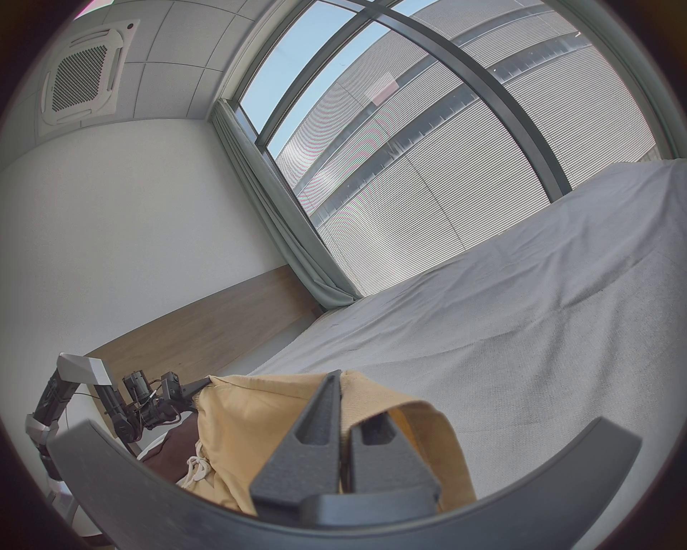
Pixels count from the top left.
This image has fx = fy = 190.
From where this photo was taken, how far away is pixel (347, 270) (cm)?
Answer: 128.5 cm
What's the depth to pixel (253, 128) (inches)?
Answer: 57.8 in
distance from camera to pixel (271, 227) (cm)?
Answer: 131.1 cm
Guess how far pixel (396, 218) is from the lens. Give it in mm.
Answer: 1025 mm
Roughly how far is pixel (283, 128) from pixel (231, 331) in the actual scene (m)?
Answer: 1.617 m
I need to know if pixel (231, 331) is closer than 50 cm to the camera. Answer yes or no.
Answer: no
